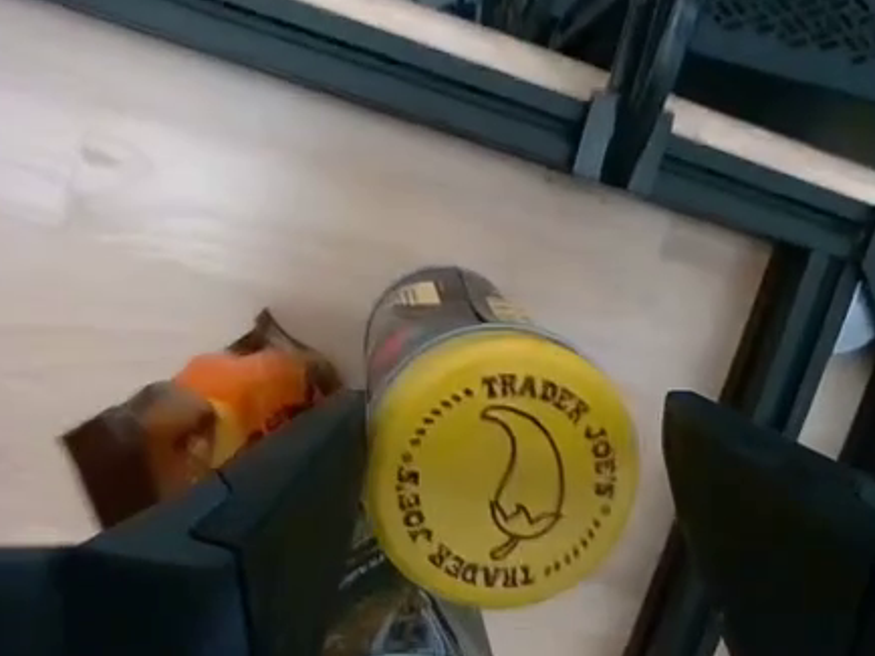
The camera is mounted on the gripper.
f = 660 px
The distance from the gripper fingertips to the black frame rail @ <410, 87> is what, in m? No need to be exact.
0.11 metres
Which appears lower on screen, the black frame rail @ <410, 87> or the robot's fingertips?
the robot's fingertips
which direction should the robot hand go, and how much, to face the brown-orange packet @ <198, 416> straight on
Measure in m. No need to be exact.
0.05 metres left; 0.00 metres down
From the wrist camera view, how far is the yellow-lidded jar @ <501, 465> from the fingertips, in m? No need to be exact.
0.01 metres
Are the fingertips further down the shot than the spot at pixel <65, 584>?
no
